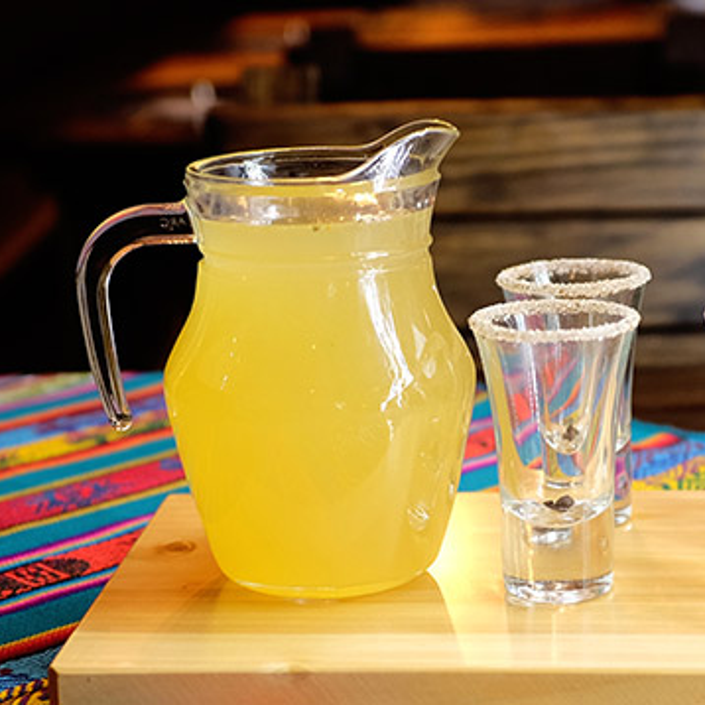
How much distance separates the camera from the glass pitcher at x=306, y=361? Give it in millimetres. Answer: Maybe 731 millimetres.
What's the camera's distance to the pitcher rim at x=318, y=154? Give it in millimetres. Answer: It's 781 millimetres away.
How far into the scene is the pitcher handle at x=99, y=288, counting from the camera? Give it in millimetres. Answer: Roughly 774 millimetres.
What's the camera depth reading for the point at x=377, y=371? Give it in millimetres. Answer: It's about 732 millimetres away.
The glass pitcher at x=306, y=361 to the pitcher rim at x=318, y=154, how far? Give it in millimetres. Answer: It's about 87 millimetres.
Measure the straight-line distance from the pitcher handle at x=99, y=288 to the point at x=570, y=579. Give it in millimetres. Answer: 191 millimetres or so.
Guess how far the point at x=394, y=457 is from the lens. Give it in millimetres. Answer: Somewhere near 738 millimetres.
